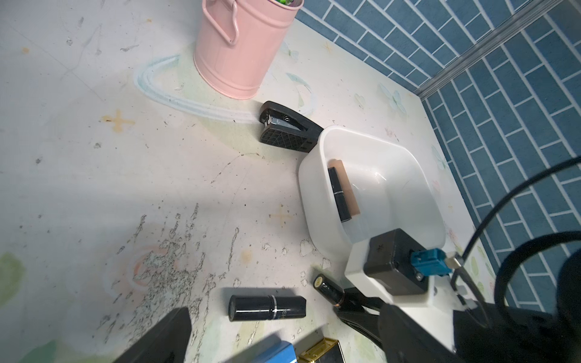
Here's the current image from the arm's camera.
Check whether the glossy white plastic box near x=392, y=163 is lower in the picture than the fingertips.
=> No.
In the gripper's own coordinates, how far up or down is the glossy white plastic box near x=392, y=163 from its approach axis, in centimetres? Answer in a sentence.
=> For the arm to point straight at the glossy white plastic box near x=392, y=163, its up/down shift in the gripper frame is 2.9 cm down.
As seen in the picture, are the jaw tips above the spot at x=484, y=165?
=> No.
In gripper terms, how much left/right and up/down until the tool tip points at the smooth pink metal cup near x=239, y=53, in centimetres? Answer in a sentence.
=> The end effector points straight at the smooth pink metal cup near x=239, y=53 after shifting 4.8 cm left and 11.6 cm up.
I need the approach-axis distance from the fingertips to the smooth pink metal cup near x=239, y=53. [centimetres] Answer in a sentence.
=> Moving straight along its axis, the tool tip reaches the level of the smooth pink metal cup near x=239, y=53 after 20.0 cm.
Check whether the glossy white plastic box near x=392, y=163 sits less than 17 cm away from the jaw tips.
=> No.
